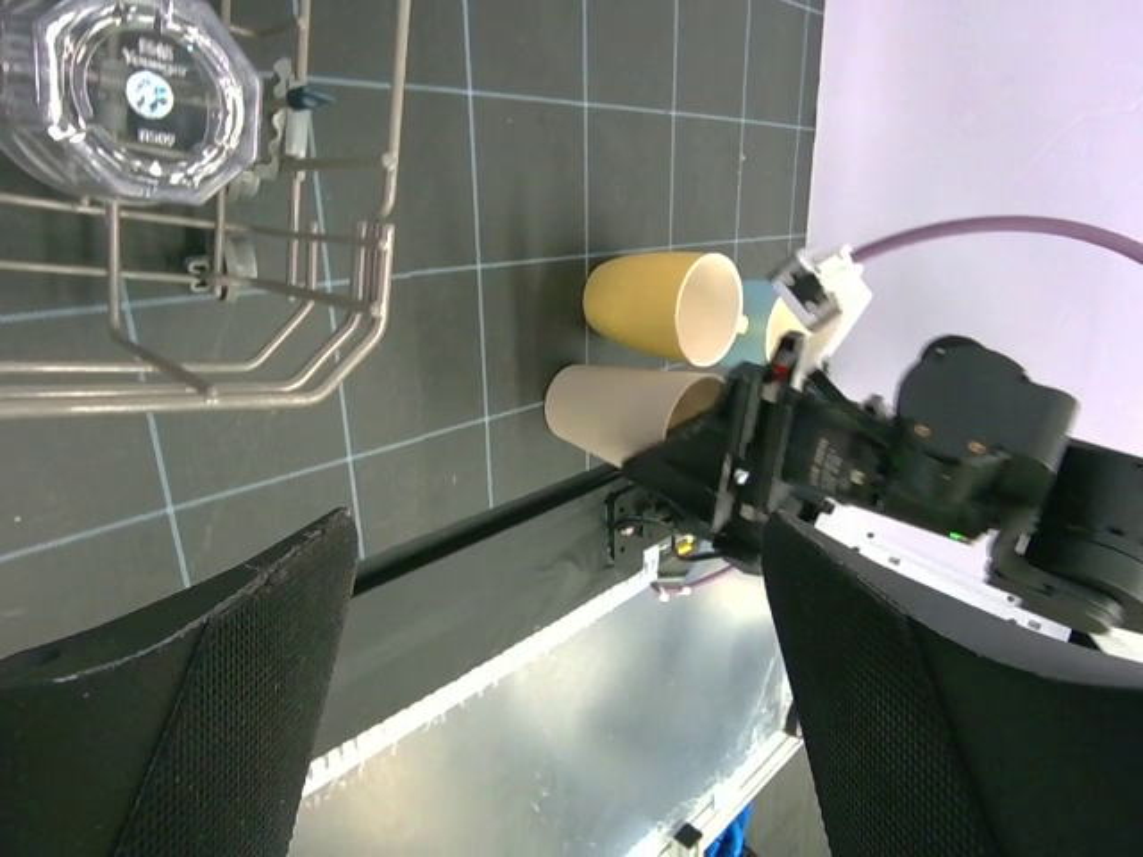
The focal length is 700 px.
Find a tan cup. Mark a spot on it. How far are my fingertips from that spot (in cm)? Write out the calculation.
Where the fingertips would meet: pixel (557, 518), depth ≈ 14.9 cm
Tan cup: pixel (668, 304), depth ≈ 47.8 cm
Forward = object depth − fingertip depth = 47.8 − 14.9 = 32.9 cm
Right of the fingertips ≈ 6.8 cm
Down from the fingertips ≈ -10.5 cm
Distance = √(forward² + right² + down²) = √(32.9² + 6.8² + (-10.5)²) = 35.2 cm
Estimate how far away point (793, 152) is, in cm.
72.5
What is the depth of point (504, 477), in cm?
53.7
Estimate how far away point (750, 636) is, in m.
0.893
